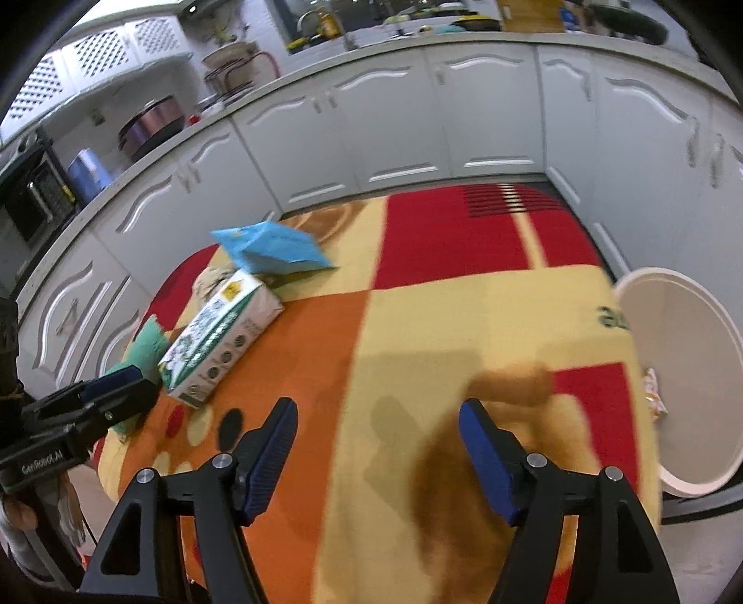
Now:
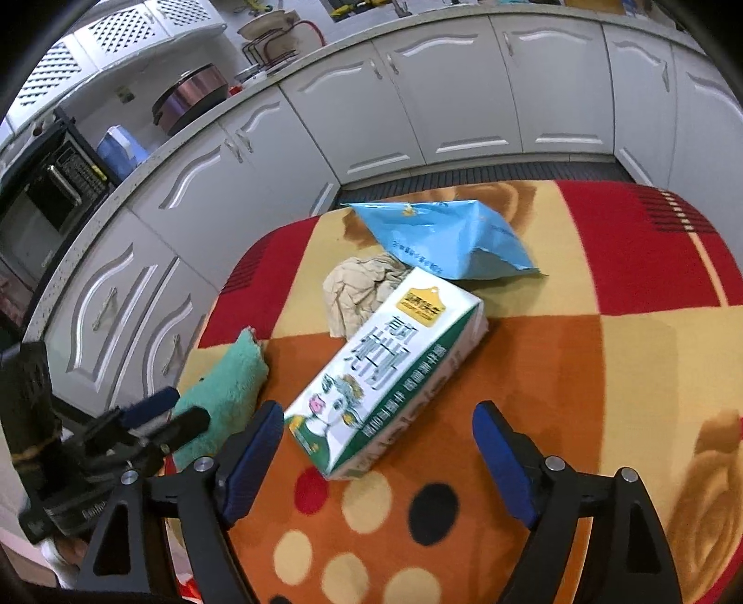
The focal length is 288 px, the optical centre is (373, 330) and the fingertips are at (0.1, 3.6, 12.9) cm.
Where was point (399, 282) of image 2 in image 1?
[229, 279]
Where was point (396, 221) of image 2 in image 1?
[235, 240]
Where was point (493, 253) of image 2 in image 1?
[266, 254]
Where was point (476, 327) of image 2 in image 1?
[262, 303]
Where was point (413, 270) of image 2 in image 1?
[237, 271]
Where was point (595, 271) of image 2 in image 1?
[383, 258]
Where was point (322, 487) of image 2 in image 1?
[180, 418]
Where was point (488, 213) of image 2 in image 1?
[272, 228]
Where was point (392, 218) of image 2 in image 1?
[233, 238]
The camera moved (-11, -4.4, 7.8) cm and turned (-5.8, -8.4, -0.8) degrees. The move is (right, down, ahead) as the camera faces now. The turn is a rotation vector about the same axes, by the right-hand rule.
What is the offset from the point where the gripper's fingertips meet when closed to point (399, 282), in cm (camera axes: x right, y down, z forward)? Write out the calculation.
Same point in image 1: (229, 279)
Lens distortion: too large to triangulate
Estimated depth ≈ 17.0 cm
Right of the camera = (x - centre x) · depth / focal length = (399 - 373) · 17.0 / 288 = 1.5 cm
Down from the camera = (y - centre y) · depth / focal length = (282 - 330) · 17.0 / 288 = -2.8 cm
From the fingertips = (right, down, depth) - fingertips = (1.5, -2.8, 17.0) - (0.1, 3.6, 12.9) = (1.4, -6.4, 4.1) cm
Between the fingers? no
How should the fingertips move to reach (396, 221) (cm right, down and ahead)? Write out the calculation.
Same point in image 1: (235, 240)
Lens distortion: too large to triangulate
Estimated depth ≈ 16.9 cm
Right of the camera ≈ 1.4 cm
Down from the camera ≈ -6.7 cm
From the fingertips = (right, down, depth) - fingertips = (1.4, -6.7, 16.9) - (0.1, 3.6, 12.9) = (1.3, -10.3, 4.0) cm
Between the fingers? no
